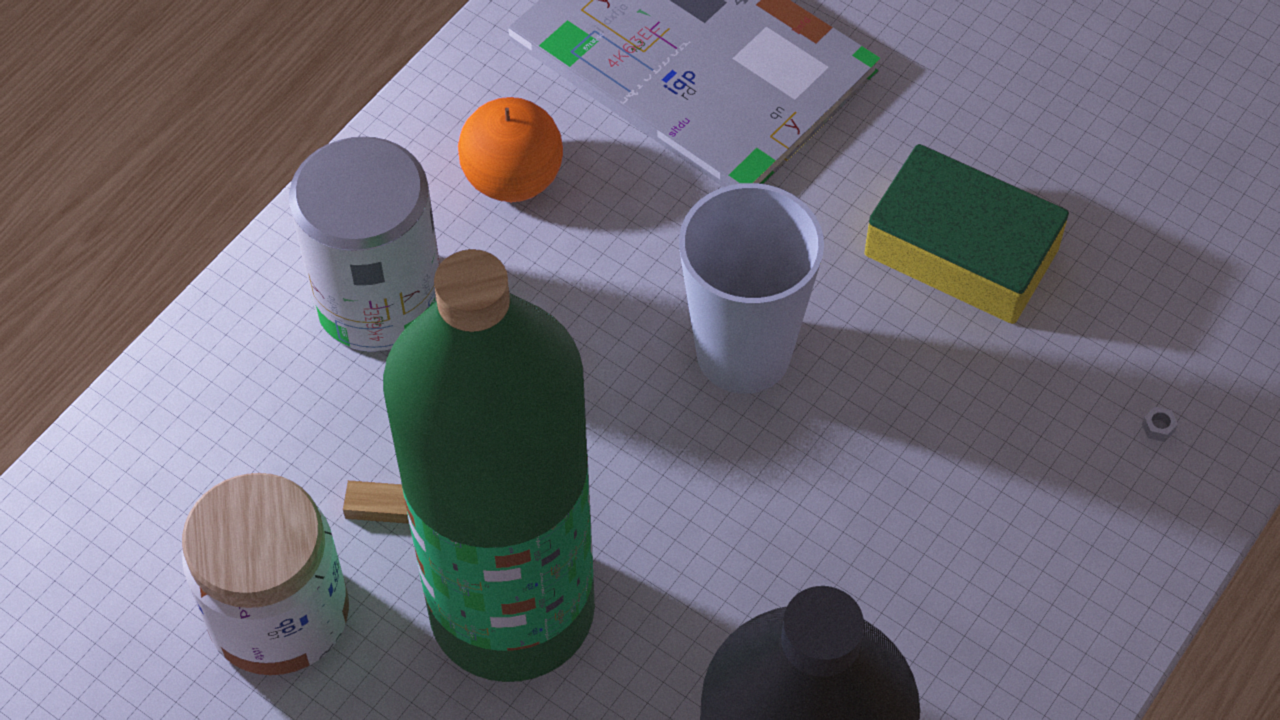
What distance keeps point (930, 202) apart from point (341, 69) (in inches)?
50.03

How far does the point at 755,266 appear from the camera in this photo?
1.220 meters

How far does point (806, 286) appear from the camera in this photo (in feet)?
3.750

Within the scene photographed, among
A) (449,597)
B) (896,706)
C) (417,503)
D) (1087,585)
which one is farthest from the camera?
(1087,585)

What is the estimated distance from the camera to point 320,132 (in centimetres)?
236.0

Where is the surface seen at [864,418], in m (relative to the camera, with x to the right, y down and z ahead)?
(0.124, 0.032, 1.224)

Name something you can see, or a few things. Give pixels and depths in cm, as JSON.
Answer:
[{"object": "block", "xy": [375, 502], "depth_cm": 118.5}, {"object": "sponge", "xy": [965, 233], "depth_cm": 124.2}]

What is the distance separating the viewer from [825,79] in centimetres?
133.1

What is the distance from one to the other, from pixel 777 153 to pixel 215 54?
4.124 feet

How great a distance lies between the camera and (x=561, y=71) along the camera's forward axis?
1.346m

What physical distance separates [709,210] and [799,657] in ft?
1.319

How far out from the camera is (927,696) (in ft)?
3.734

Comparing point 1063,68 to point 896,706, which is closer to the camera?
point 896,706

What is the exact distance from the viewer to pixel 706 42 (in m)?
1.347

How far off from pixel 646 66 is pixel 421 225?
0.229 m

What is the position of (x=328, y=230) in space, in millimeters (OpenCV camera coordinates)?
(-163, -68, 1157)

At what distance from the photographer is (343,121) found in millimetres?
2367

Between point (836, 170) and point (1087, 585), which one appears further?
point (836, 170)
